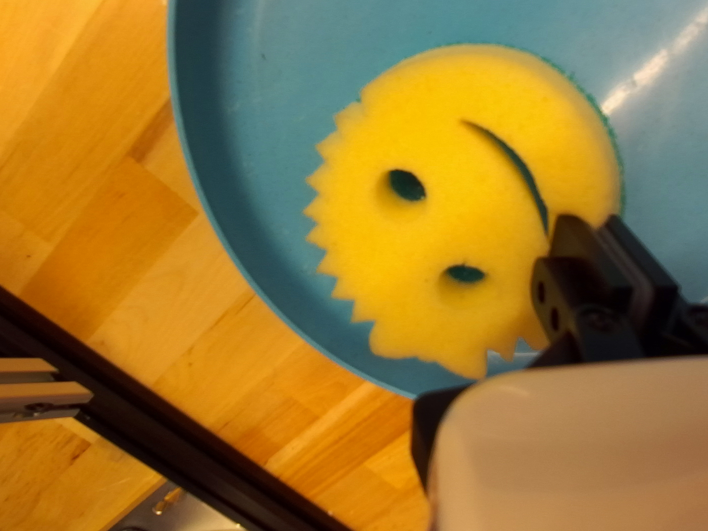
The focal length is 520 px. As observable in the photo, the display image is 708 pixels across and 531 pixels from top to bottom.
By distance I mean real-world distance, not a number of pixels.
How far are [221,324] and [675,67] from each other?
8.05 inches

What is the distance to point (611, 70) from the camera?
0.176 metres

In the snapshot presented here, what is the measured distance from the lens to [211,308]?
235 millimetres

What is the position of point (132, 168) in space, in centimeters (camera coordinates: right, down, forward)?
(-8.7, -3.8, 20.9)

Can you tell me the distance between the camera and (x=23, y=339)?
22.9cm

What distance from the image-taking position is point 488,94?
0.138 m

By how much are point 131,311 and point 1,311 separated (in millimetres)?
52

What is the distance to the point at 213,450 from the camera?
26.1 cm

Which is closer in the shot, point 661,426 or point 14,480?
point 661,426

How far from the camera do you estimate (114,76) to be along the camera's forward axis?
19.4 centimetres

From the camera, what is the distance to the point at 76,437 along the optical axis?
0.278 m

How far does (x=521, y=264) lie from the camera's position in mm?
155

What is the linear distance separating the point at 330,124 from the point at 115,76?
0.263 feet

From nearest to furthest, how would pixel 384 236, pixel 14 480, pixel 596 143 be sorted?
pixel 596 143
pixel 384 236
pixel 14 480

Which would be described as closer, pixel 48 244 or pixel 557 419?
pixel 557 419

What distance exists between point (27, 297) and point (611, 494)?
0.252m

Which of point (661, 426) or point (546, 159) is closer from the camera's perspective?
point (661, 426)

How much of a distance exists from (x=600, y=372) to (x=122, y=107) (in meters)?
0.189

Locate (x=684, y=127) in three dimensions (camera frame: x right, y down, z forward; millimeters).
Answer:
(118, -49, 182)

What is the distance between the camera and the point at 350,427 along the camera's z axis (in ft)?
0.854

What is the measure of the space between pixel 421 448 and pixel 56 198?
19.1cm

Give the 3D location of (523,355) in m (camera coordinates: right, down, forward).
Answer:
(0.074, 0.039, 0.225)

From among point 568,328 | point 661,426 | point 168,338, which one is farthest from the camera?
point 168,338
